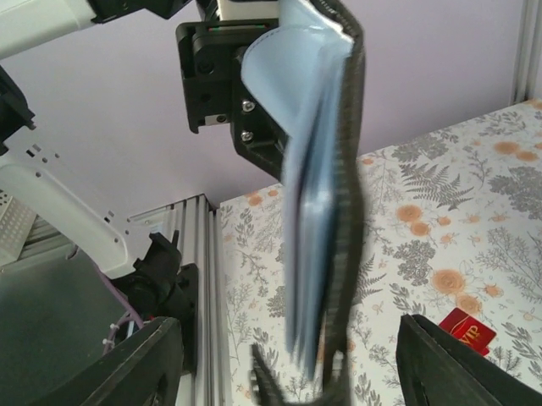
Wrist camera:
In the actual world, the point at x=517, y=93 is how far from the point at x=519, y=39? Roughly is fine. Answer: 11cm
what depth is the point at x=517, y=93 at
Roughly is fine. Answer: 76cm
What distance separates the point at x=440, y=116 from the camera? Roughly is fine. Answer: 77cm
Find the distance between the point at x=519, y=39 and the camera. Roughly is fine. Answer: 69cm
